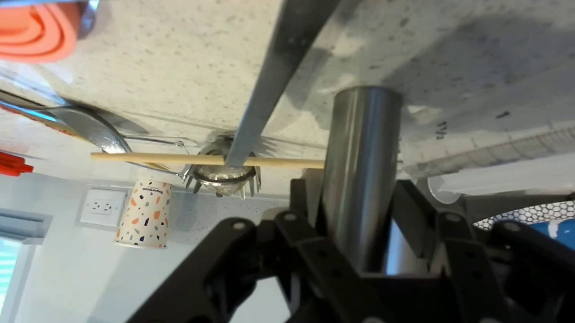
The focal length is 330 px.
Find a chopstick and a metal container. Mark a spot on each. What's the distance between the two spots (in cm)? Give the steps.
Chopstick: pixel (206, 159), depth ≈ 21.2 cm
Metal container: pixel (366, 147), depth ≈ 13.9 cm
Gap across the image ≈ 8.6 cm
Depth gap = 21.2 - 13.9 = 7.3 cm
Distance = √(gap across the image² + depth gap²) = √(8.6² + 7.3²) = 11.3 cm
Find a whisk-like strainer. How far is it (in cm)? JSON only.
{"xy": [224, 173], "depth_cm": 23.0}
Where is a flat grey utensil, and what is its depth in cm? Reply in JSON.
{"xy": [278, 72], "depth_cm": 10.5}
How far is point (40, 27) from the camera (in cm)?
11.2
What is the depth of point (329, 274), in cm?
8.7
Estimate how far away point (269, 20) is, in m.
0.108
